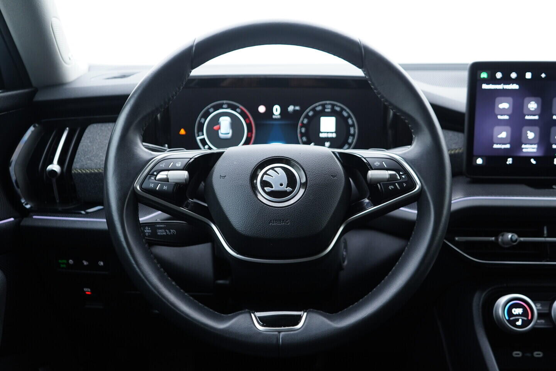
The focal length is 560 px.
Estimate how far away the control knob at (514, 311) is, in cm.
68.1
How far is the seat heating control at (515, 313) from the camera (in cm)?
68.1
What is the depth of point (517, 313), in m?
0.67
